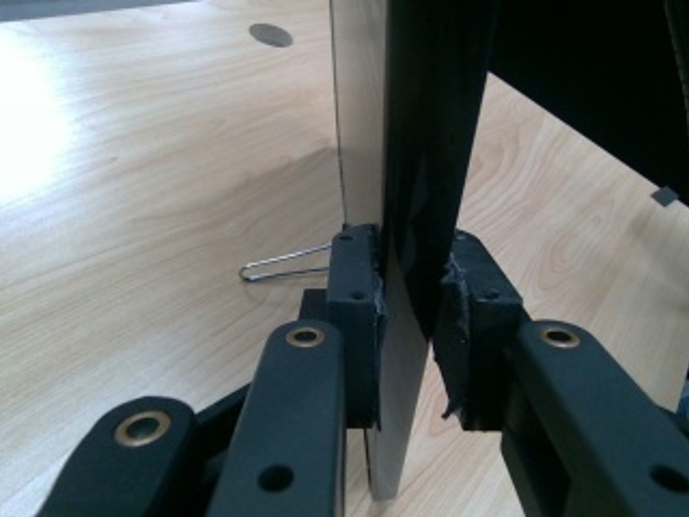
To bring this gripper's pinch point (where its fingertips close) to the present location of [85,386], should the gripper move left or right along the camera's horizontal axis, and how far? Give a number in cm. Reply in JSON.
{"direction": "left", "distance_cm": 14.2}

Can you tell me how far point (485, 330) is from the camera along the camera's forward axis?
7.6 centimetres

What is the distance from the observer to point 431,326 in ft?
0.314

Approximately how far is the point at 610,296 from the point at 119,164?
0.409 metres

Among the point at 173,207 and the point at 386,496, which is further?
the point at 173,207

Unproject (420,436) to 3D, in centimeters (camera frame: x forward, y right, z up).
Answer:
(26.8, 4.4, -10.3)

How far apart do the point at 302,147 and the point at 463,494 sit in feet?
0.951

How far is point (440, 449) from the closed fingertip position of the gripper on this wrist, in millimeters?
194

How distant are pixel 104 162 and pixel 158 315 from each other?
132 mm

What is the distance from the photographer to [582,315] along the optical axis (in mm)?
375

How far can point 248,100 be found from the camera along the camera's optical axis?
42.7 cm

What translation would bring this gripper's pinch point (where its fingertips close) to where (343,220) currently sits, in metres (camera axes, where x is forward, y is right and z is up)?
(0.252, -0.013, 0.031)

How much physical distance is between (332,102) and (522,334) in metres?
0.427

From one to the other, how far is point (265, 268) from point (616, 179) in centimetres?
44.5

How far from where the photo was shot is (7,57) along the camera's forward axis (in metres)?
0.372

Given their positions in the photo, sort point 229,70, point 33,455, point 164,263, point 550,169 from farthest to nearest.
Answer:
point 550,169 > point 229,70 > point 164,263 > point 33,455

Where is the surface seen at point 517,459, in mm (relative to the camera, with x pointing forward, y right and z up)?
(72, 27, -31)

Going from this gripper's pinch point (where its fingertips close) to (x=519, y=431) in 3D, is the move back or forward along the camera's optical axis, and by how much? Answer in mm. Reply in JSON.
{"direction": "back", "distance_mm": 38}

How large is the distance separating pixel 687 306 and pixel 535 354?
1.505ft

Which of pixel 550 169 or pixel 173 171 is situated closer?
pixel 173 171

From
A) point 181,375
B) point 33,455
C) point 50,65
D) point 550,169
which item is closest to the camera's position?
point 33,455

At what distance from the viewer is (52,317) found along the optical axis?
252 mm

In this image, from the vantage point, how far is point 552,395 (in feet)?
0.200

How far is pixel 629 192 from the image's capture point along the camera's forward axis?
0.527 metres

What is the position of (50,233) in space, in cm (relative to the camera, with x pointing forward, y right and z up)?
(28.4, -17.7, 1.5)

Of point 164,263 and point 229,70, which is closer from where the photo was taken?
point 164,263

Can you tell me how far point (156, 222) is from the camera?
0.311 metres
